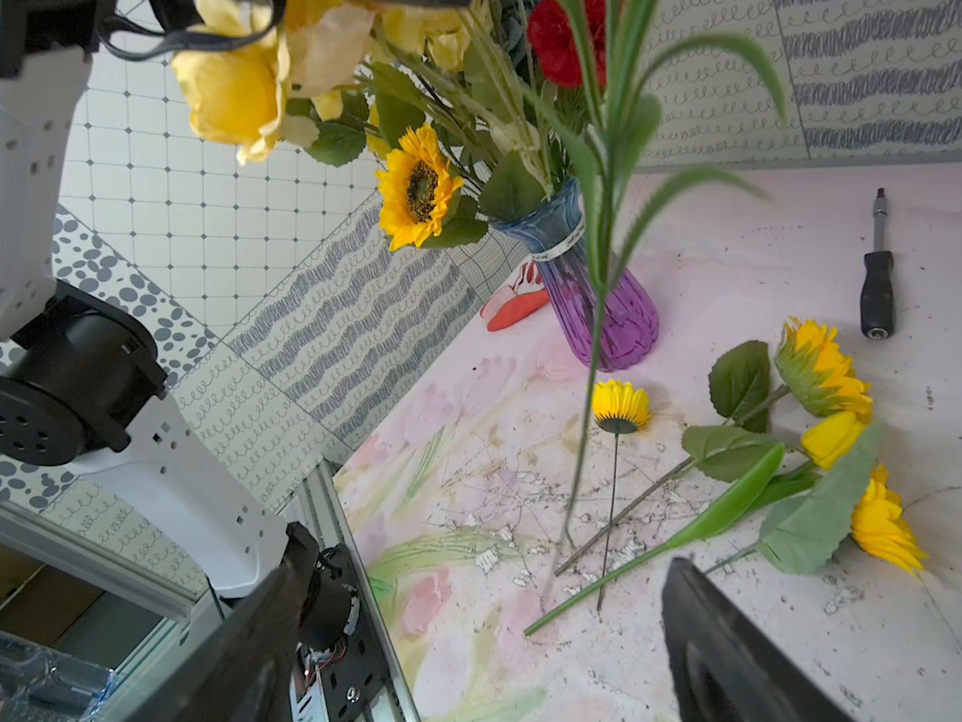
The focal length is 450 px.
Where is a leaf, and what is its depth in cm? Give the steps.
Location: (806, 525)
Edges: (771, 563), (876, 458)
Span in the image = √((876 - 771)² + (563 - 458)²) = 148 px
Actual span ≈ 9.2 cm
Distance from the camera = focal length · actual span / span in the image = 450 · 9.2 / 148 = 28.0 cm
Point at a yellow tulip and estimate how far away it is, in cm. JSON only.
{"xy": [828, 440], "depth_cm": 32.4}
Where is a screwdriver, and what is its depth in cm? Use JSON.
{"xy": [878, 289], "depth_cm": 38.4}
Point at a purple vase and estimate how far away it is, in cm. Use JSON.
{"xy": [631, 328], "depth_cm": 49.1}
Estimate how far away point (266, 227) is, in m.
0.671
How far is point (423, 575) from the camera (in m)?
0.505
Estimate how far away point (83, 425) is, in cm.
29.0
